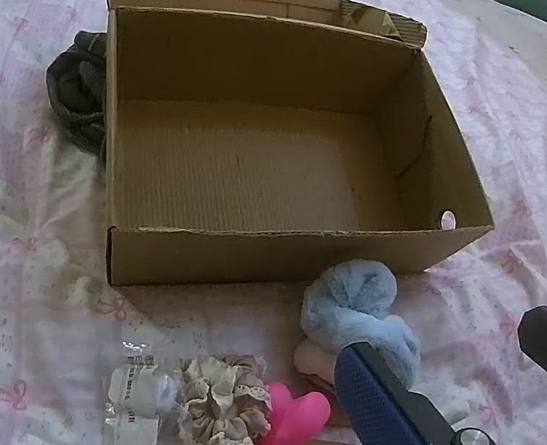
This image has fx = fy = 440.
Between the pink heart-shaped soft toy at (x=292, y=419) and the dark garment at (x=77, y=91), how far is it?
A. 23 centimetres B. 33 centimetres
B
which one is more distant the dark garment at (x=77, y=91) or the beige scrunchie at (x=220, y=407)
A. the dark garment B. the beige scrunchie
A
Which is further off, the pink heart-shaped soft toy at (x=292, y=419) or the empty open cardboard box at (x=286, y=155)?
A. the pink heart-shaped soft toy B. the empty open cardboard box
B
What's the distance from my viewpoint to the spot at (x=204, y=70)?
A. 36 centimetres B. 54 centimetres
A
What's the distance between the empty open cardboard box at (x=286, y=155) and the beige scrunchie at (x=220, y=407)?
A. 47 centimetres B. 89 centimetres C. 171 centimetres D. 24 centimetres
D
I'd like the distance from the camera to the spot at (x=413, y=88).
A. 40 centimetres B. 22 centimetres
A
Determine whether the spot at (x=93, y=329) is located at a distance greater than 10 centimetres from the camera.
A. No B. Yes
B
depth from camera for the spot at (x=383, y=207)
A. 98 centimetres B. 41 centimetres C. 151 centimetres D. 63 centimetres
B
